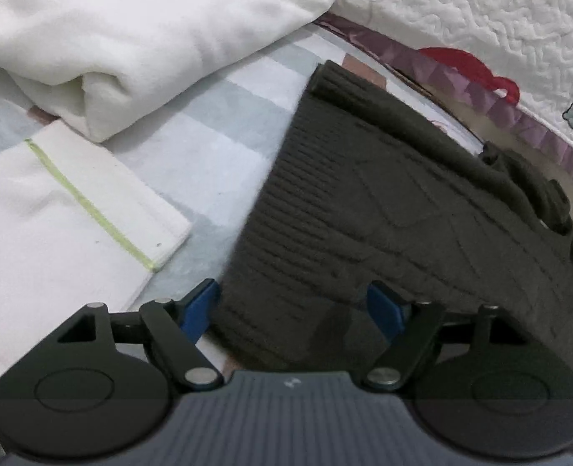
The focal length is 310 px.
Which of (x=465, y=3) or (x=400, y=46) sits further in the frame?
(x=400, y=46)

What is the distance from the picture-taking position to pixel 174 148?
0.20 m

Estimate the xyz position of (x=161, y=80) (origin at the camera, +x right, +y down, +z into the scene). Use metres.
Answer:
(-0.080, -0.096, 0.171)

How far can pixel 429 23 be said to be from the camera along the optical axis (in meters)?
0.35

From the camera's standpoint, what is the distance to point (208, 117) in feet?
0.74

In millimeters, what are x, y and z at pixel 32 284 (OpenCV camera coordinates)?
(-133, 29, 122)

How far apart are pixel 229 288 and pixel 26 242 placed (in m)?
0.12

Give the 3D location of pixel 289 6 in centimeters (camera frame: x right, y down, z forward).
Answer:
(0.2, -25.3, 28.3)

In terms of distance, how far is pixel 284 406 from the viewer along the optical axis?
0.183 ft

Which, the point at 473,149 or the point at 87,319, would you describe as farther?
the point at 473,149

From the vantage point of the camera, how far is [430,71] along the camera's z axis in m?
0.41

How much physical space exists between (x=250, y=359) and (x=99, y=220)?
0.378ft

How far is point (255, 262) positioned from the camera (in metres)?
0.19

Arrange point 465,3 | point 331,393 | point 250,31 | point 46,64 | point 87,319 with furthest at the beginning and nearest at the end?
point 465,3 → point 250,31 → point 46,64 → point 87,319 → point 331,393

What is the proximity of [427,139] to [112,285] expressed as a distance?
32.4 cm

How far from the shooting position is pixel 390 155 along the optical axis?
288mm

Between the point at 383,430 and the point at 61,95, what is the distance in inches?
9.26

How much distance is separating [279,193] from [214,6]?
6.41 inches

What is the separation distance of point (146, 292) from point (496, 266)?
1.134 feet

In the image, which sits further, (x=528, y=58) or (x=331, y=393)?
(x=528, y=58)

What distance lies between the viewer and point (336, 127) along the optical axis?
0.27 meters

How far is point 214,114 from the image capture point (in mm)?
231

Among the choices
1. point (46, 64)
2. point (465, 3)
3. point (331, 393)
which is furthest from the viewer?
point (465, 3)
